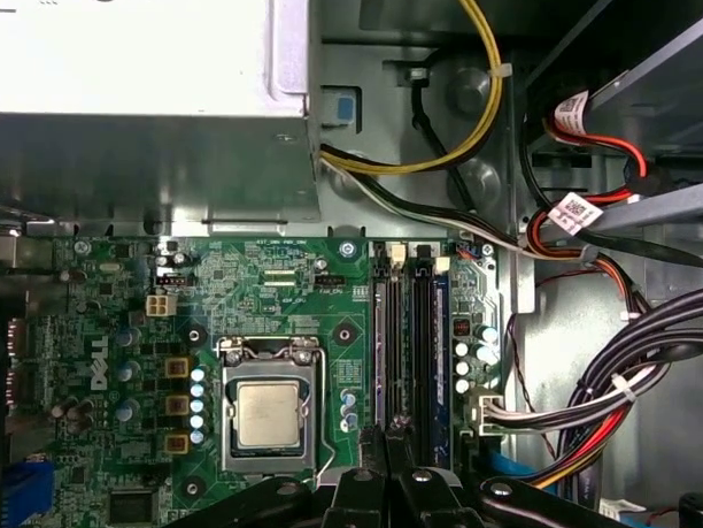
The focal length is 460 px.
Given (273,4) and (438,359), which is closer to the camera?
(273,4)

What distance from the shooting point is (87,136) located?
0.343 ft

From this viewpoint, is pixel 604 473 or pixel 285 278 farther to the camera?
pixel 604 473

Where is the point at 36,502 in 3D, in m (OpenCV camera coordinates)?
(-0.147, 0.111, 0.211)

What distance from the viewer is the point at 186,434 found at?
8.66 inches

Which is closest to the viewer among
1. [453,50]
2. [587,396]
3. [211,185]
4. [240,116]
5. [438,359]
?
[240,116]

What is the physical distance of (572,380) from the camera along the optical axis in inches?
9.96

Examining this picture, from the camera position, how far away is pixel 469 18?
224 mm

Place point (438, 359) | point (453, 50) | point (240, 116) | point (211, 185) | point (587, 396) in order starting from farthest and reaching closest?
1. point (453, 50)
2. point (438, 359)
3. point (587, 396)
4. point (211, 185)
5. point (240, 116)

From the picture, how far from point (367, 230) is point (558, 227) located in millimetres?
95

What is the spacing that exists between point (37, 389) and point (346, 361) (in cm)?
15.3

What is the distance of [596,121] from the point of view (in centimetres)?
19.4

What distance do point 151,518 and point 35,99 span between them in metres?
0.207

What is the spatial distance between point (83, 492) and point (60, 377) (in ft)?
0.188

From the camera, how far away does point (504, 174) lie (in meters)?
0.251

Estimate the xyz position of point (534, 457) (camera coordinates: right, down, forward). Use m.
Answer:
(0.099, 0.105, 0.243)

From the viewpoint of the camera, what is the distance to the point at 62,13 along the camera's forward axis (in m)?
0.092

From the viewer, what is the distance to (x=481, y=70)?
9.95 inches

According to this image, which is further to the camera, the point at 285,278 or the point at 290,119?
the point at 285,278

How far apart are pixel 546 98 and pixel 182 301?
197mm

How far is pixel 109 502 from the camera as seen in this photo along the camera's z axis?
22.0 cm

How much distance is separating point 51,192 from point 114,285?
0.071m

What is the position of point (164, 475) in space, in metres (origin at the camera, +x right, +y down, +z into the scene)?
(-0.092, 0.104, 0.223)
